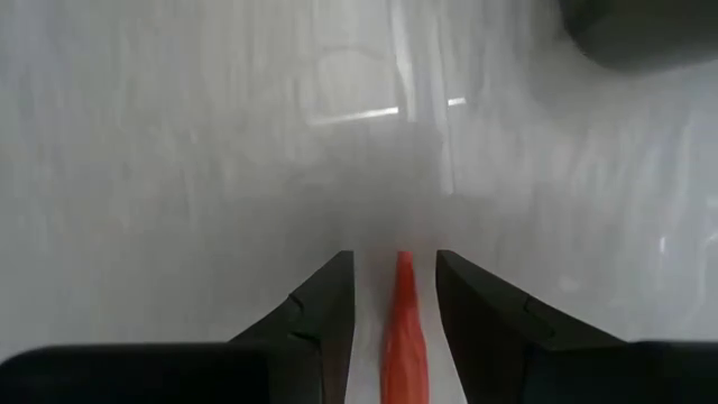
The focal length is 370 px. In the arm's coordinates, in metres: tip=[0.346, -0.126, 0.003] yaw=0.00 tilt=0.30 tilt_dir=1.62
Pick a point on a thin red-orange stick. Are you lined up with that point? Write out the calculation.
Thin red-orange stick: at (401, 326)
Spot straight below the gripper: (391, 261)
Gap right in the image ≈ 0.003 m
Gap up in the image ≈ -0.020 m
Image right, in the arm's axes = (cos(yaw), sin(yaw)) = (cos(0.00), sin(0.00)) = (1.000, 0.000)
Image up, in the arm's axes = (-sin(yaw), cos(yaw)) = (0.000, 1.000)
Move = gap right · image right + gap up · image up = 0.003 · (1.000, 0.000) + (-0.020) · (0.000, 1.000) = (0.003, -0.020) m
New position = tip + move = (0.346, -0.126) + (0.003, -0.020) = (0.349, -0.146) m
Distance to move = √(0.003² + (-0.020)²) = 0.02022 m
Lined up (within 0.02 m)? 0.02022 ≥ 0.02, so no
